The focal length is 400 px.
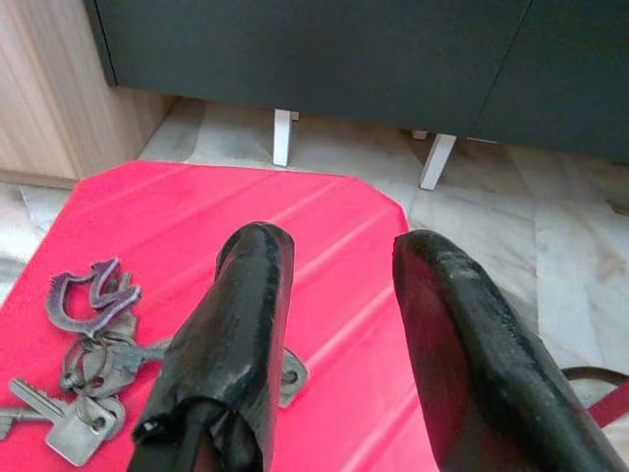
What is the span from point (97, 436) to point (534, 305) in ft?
2.720

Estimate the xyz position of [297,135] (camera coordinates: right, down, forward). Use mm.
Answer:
(-45, -258, 1080)

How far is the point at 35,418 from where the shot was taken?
17.7 cm

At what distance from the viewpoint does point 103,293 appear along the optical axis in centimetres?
22.6

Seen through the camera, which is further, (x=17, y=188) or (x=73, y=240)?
(x=17, y=188)

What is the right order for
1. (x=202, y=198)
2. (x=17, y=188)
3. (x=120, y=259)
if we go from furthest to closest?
(x=17, y=188), (x=202, y=198), (x=120, y=259)

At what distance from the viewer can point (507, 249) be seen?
881 mm

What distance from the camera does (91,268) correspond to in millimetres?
239

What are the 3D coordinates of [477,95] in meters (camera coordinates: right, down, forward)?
(0.330, -0.269, 0.789)

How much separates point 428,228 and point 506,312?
0.864m

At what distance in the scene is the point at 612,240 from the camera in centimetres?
93.2

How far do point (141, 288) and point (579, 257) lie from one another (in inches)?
38.00

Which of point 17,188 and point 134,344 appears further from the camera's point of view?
point 17,188

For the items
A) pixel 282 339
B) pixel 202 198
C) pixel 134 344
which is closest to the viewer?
pixel 282 339

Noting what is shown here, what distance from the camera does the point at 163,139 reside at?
39.16 inches

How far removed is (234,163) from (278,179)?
67.1 centimetres

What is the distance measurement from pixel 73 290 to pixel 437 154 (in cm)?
82.8

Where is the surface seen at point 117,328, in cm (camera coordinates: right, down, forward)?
(-10.6, 5.4, 21.2)

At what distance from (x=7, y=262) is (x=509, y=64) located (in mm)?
1005

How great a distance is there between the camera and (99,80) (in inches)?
32.07

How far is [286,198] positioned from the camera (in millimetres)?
311

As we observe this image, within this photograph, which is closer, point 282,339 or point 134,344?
point 282,339

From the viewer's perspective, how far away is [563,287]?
830 mm
